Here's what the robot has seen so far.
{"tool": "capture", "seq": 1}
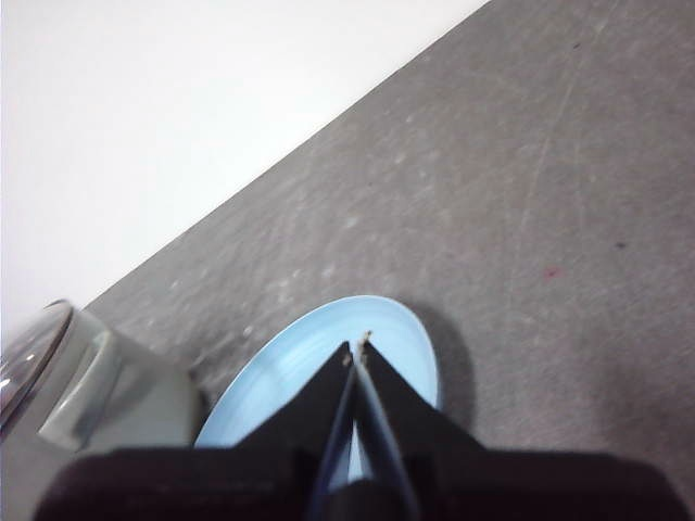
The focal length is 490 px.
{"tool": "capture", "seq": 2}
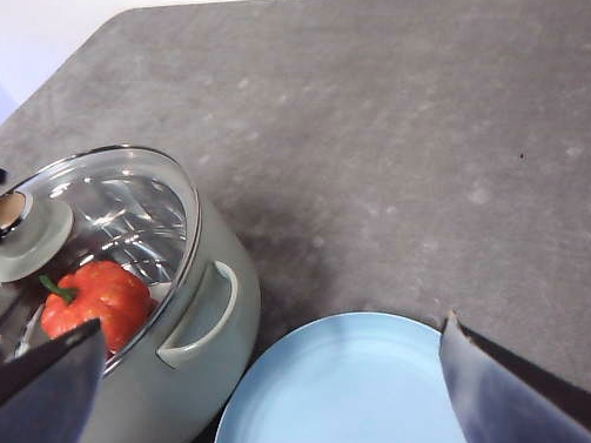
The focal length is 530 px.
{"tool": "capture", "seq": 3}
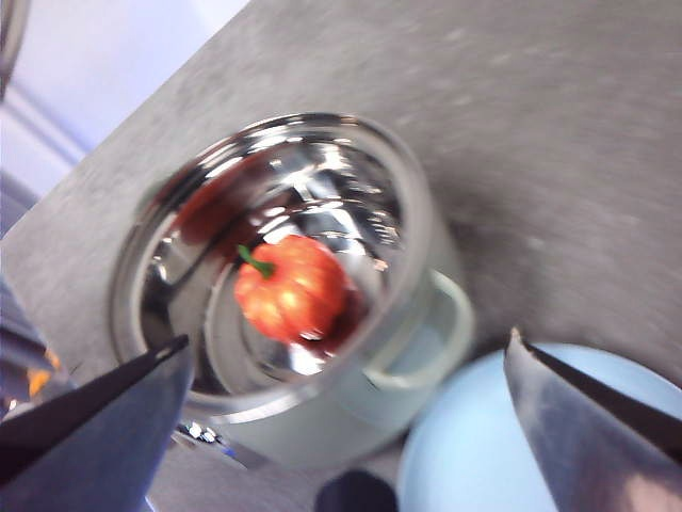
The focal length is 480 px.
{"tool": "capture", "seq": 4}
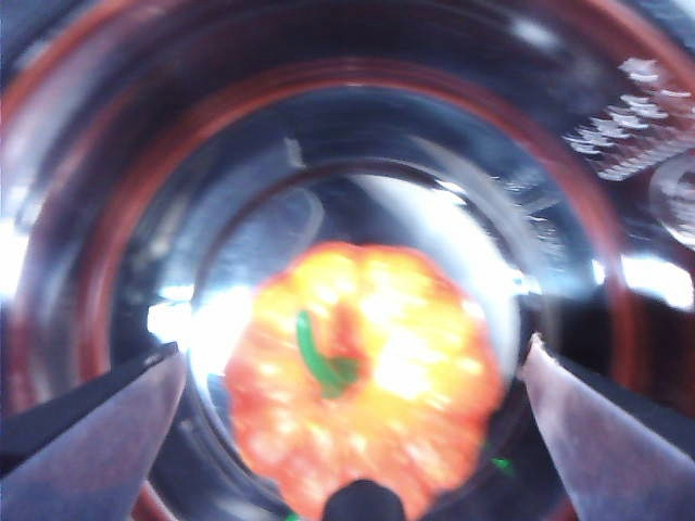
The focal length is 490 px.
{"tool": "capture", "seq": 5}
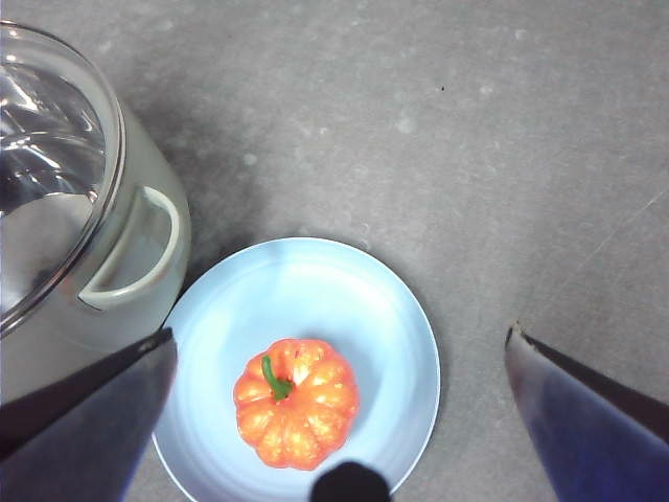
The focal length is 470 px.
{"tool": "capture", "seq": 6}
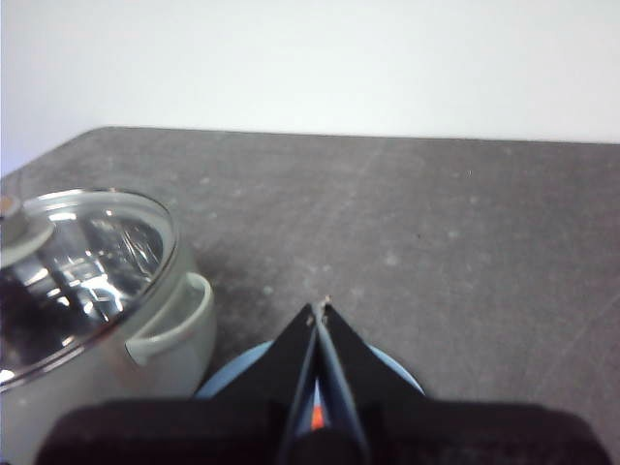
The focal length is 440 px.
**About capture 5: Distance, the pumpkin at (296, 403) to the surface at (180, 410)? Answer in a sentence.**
They're about 10 centimetres apart.

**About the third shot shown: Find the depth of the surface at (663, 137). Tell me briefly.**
Roughly 40 centimetres from the viewpoint.

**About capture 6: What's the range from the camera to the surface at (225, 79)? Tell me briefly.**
Maybe 84 centimetres.

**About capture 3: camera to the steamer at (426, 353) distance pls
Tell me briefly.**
Estimated at 28 centimetres.

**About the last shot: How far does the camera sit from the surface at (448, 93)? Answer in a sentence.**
That's 71 centimetres.

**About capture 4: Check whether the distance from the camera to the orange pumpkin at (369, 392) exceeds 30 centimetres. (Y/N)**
N.

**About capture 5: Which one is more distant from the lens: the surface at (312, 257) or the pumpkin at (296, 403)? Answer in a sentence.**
The surface at (312, 257) is the farther one.

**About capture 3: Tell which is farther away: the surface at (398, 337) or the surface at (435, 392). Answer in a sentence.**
The surface at (435, 392) is more distant.

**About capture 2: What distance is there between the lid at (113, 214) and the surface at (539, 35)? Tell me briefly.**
Close to 47 centimetres.

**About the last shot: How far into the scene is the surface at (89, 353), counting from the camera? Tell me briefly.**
Roughly 27 centimetres from the viewpoint.

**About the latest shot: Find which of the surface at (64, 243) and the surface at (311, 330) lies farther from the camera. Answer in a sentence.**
The surface at (64, 243) is further away.

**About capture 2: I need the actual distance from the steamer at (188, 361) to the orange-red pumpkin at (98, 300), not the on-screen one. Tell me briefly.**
Around 11 centimetres.

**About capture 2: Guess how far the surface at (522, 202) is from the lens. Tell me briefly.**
Approximately 45 centimetres.

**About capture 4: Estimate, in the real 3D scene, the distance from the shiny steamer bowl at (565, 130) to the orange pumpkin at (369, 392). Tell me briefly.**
Somewhere around 10 centimetres.

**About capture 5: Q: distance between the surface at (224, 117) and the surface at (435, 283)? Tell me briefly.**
Best guess: 25 centimetres.

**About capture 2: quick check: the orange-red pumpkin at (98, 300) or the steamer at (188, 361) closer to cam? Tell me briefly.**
The steamer, by the look of it.

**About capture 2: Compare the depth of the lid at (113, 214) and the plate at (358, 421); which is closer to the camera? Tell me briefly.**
The plate.

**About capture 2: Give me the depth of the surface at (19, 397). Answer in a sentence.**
It's roughly 9 centimetres from the lens.

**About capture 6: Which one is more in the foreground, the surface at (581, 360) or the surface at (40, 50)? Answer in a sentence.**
The surface at (581, 360) sits closer.

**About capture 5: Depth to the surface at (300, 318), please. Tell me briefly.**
36 centimetres.

